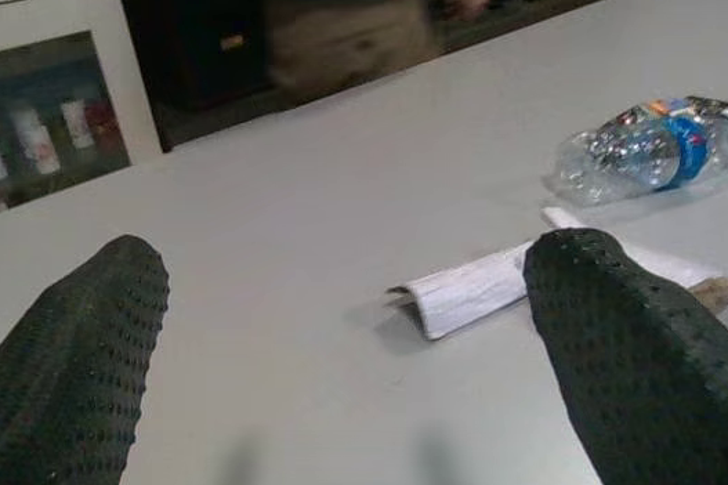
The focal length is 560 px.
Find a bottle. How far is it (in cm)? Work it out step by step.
Pixel: (616, 163)
Opposite edges: (635, 122), (651, 192)
Size in the image = sqrt((651 - 635)^2 + (192 - 122)^2) = 72 px
Actual size: about 4.9 cm
Distance from the camera = focal length * actual size / size in the image = 560 * 4.9 / 72 = 38.1 cm
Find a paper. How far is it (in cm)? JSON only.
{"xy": [456, 296], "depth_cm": 28.8}
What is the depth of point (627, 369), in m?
0.072
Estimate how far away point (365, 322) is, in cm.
30.5
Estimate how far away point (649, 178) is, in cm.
37.3
